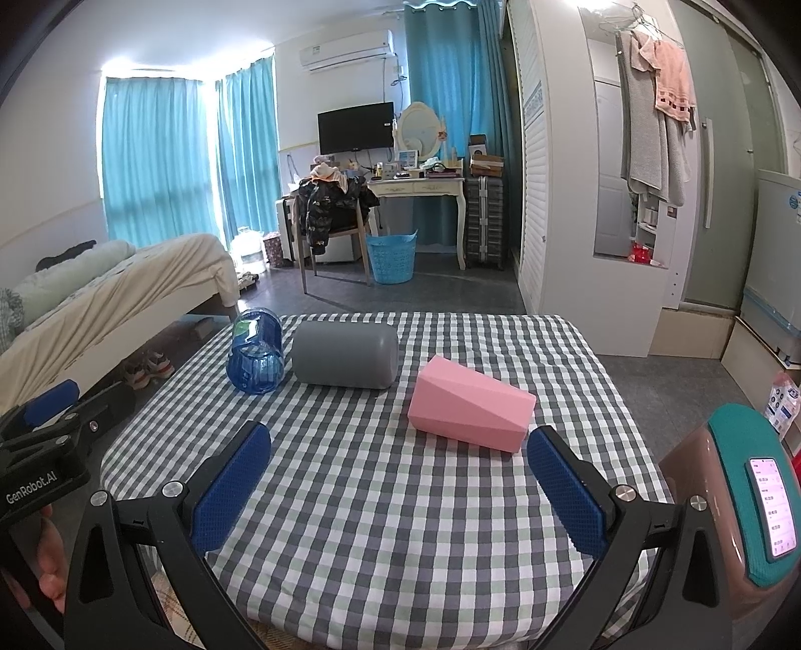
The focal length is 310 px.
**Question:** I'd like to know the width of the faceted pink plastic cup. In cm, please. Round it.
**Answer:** 6cm

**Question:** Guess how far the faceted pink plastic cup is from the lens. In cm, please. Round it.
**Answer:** 23cm

